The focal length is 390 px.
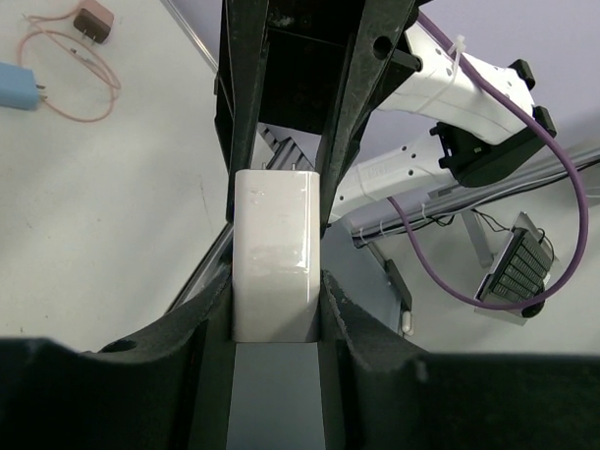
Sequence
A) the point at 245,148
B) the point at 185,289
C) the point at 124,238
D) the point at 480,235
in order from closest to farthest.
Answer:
the point at 245,148 → the point at 124,238 → the point at 185,289 → the point at 480,235

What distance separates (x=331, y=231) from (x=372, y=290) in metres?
0.199

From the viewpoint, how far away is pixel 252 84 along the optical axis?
0.150 metres

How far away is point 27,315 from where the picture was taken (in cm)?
37.2

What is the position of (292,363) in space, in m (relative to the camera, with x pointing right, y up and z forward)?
(-0.013, -0.234, 0.648)

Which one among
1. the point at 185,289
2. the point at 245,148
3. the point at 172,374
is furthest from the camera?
the point at 185,289

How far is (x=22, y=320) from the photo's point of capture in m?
0.367

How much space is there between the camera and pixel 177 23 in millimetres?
711

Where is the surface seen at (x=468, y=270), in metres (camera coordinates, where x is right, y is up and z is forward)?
(0.413, -0.112, 0.937)

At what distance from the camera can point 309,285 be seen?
121 mm

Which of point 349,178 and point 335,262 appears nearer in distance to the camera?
point 349,178

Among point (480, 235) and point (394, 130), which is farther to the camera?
point (480, 235)

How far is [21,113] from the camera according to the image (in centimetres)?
42.9

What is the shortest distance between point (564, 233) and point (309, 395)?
2.064 ft

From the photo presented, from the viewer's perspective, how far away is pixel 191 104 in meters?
0.662

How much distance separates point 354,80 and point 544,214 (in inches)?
32.06

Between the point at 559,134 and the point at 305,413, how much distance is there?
69.5 cm

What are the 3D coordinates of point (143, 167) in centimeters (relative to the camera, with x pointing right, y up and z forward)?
(-22.0, 8.1, 53.9)

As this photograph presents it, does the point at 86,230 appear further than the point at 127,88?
No

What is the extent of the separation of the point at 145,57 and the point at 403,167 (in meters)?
0.440

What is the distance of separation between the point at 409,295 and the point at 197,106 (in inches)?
29.75

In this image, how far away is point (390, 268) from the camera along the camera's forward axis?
41.48 inches

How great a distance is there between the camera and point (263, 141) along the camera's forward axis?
31.57 inches
